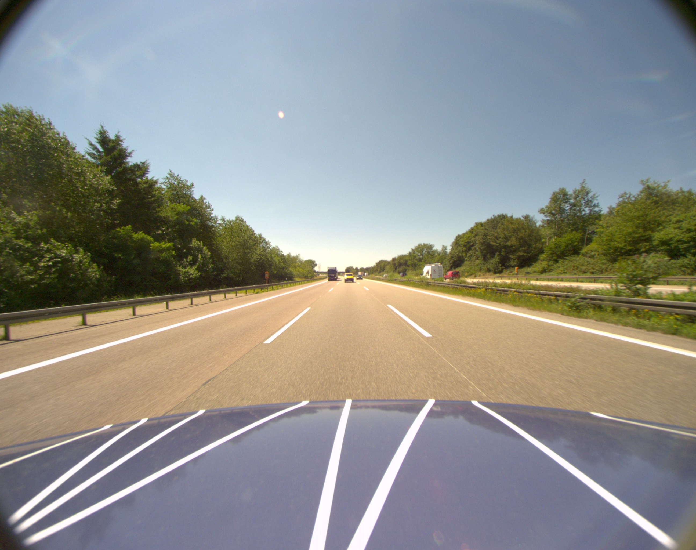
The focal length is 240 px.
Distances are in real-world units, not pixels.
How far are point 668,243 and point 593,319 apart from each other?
93.2 feet

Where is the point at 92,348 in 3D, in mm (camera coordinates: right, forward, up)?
(-6538, 6229, -1801)

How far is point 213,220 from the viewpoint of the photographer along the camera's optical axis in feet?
104

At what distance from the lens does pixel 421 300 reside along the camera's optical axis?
1436cm

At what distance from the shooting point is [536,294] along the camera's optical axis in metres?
10.5

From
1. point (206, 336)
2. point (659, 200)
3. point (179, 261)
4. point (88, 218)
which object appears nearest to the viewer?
point (206, 336)

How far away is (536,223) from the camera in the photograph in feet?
149

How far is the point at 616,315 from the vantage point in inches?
302

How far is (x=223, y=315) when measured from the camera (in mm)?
10935

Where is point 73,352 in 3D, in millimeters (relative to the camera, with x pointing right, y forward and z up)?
(-6707, 5949, -1820)

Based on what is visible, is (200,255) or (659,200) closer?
(200,255)

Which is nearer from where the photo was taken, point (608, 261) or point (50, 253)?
point (50, 253)

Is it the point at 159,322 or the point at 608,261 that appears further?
the point at 608,261

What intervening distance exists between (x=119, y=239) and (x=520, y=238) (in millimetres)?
54668

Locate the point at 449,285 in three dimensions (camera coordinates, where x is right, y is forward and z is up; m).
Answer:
(8.21, 20.15, -0.67)

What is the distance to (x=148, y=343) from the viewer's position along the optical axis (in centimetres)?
652

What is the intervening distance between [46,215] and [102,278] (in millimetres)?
4056

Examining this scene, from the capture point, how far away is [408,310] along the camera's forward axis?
10.6m

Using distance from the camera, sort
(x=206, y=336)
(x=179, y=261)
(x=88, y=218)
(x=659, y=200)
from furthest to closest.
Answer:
(x=659, y=200) → (x=179, y=261) → (x=88, y=218) → (x=206, y=336)

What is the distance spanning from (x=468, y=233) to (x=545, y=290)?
67.0 meters

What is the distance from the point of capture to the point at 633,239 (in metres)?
28.0

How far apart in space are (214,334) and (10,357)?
416 cm

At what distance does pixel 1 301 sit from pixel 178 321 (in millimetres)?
7429
